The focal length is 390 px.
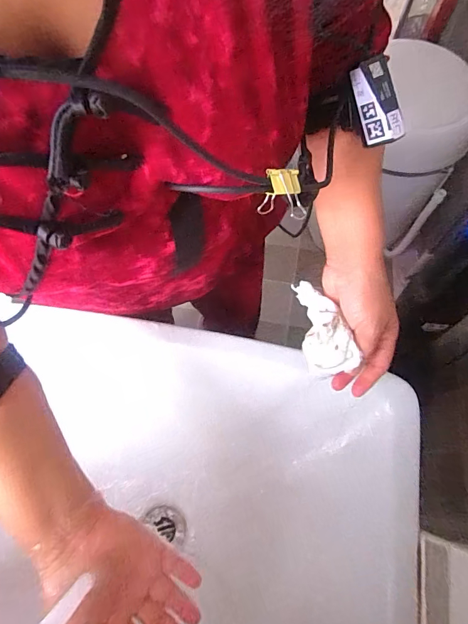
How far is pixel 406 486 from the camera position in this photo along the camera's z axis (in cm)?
46.3

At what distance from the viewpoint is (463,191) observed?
103.4 cm

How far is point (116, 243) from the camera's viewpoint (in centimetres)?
26.9

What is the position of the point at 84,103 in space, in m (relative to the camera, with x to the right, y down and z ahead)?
(-0.068, -0.095, 0.176)

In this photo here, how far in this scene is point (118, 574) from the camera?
0.378 metres

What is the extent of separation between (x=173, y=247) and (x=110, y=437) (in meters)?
0.314

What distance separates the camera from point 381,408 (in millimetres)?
498

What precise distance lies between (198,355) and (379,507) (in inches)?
11.15

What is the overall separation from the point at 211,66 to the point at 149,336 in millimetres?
367

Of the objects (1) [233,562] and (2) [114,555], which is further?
(1) [233,562]

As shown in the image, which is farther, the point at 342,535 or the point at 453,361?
the point at 453,361

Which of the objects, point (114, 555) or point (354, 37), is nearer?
point (354, 37)

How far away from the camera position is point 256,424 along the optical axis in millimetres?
563

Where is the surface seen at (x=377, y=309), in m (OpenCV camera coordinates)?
(0.137, -0.003, 0.368)

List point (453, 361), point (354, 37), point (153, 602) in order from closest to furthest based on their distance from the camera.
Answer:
point (354, 37) → point (153, 602) → point (453, 361)

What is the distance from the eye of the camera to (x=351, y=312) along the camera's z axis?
1.242 ft

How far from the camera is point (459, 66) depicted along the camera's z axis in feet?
2.806

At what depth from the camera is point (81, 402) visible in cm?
50.1

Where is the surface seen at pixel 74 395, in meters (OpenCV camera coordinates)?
(-0.191, 0.099, 0.494)

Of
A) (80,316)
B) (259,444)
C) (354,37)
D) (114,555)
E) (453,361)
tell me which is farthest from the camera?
(453,361)

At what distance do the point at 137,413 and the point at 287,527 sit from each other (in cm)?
24.6

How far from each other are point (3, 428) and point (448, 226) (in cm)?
114.8

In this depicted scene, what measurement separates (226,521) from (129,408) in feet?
0.676
